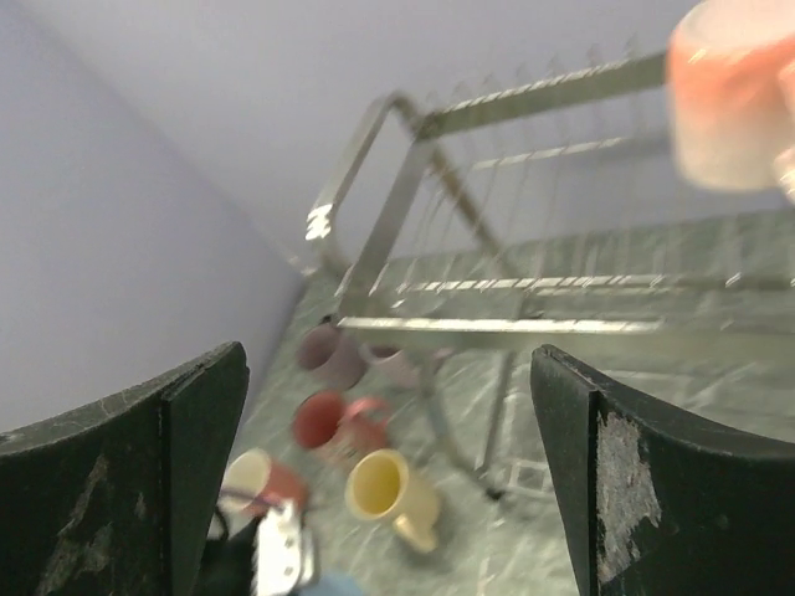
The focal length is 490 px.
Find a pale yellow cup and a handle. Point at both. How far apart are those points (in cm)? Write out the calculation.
Pale yellow cup: pixel (410, 502), depth ≈ 57.0 cm
Handle: pixel (424, 540), depth ≈ 58.7 cm
Gap across the image ≈ 5.7 cm
Depth gap = 58.7 − 57.0 = 1.7 cm
Distance = √(gap across the image² + depth gap²) = √(5.7² + 1.7²) = 5.9 cm
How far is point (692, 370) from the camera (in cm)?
57.5
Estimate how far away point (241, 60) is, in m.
0.67
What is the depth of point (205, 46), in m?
0.67
